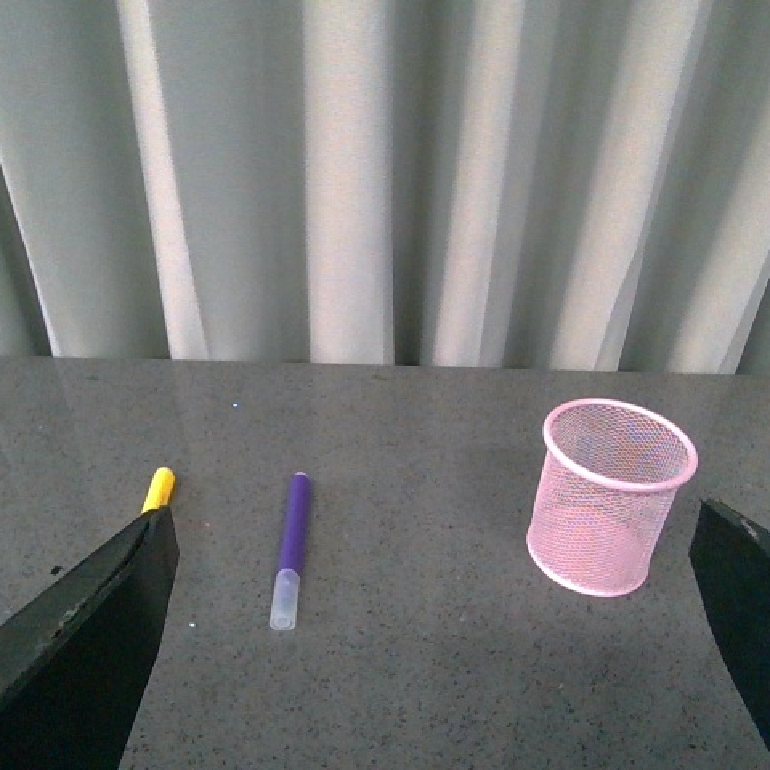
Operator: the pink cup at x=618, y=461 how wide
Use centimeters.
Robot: 7.5 cm
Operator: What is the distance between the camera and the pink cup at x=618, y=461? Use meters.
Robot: 0.429 m
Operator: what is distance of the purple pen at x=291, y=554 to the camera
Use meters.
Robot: 0.423 m
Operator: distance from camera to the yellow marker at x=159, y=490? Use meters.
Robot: 0.469 m
